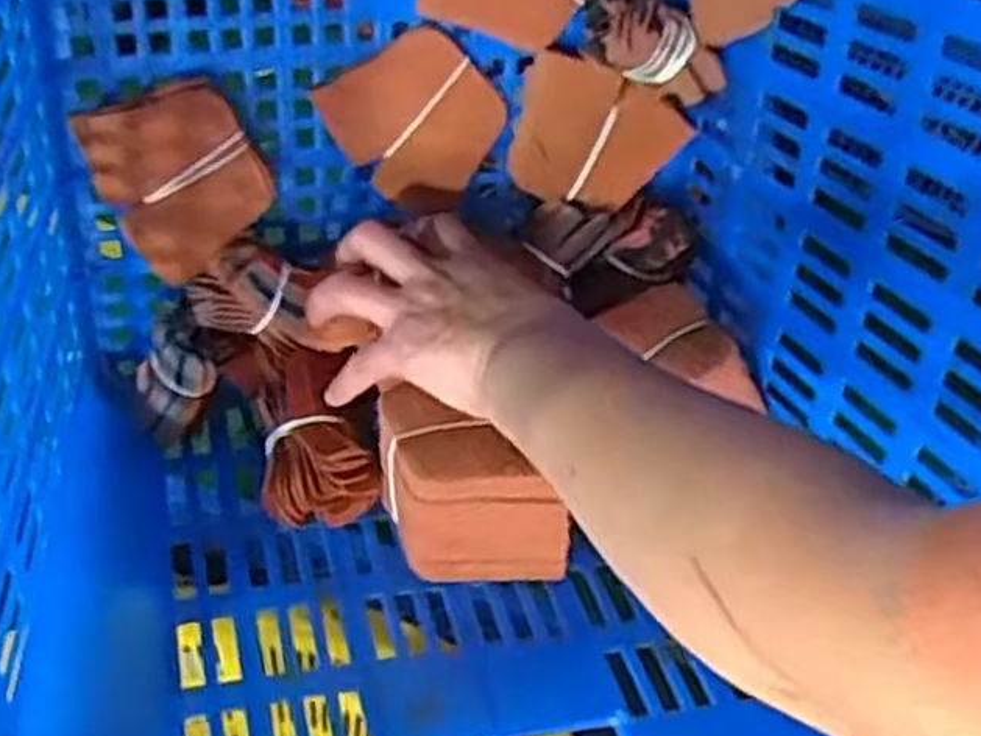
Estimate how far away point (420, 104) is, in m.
0.587
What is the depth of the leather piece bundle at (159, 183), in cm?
55.8
